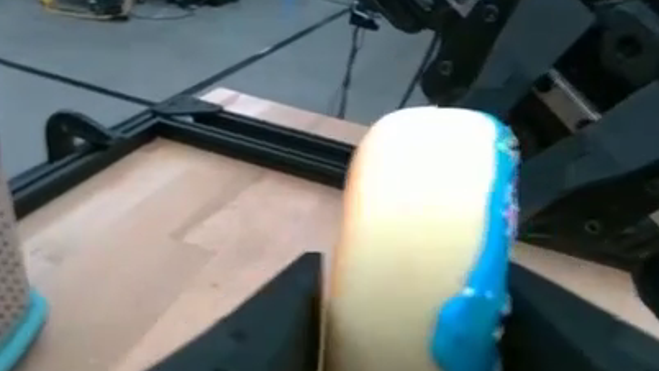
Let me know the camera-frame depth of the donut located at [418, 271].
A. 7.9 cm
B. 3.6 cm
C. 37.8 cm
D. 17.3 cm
A. 7.9 cm
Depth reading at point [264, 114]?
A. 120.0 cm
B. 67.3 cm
B. 67.3 cm
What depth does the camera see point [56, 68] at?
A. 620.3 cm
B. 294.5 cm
B. 294.5 cm
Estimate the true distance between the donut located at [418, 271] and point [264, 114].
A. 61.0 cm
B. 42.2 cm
A. 61.0 cm
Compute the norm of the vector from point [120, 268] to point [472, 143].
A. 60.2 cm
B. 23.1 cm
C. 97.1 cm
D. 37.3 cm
D. 37.3 cm
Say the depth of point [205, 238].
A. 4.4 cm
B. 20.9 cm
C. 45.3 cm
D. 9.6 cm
C. 45.3 cm
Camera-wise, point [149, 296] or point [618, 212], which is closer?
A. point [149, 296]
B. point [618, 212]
B. point [618, 212]
